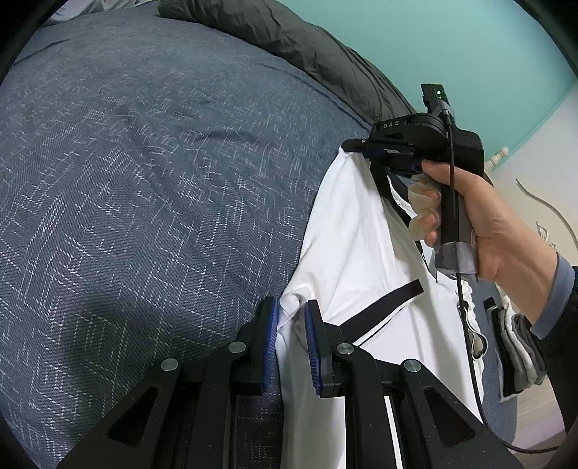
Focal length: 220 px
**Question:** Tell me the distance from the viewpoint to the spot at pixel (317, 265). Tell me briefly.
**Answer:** Approximately 5.6 inches.

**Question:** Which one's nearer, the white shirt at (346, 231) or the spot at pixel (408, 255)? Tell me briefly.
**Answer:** Looks like the white shirt at (346, 231).

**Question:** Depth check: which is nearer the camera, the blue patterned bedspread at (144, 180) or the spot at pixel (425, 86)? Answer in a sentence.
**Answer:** It looks like the blue patterned bedspread at (144, 180) is nearer.

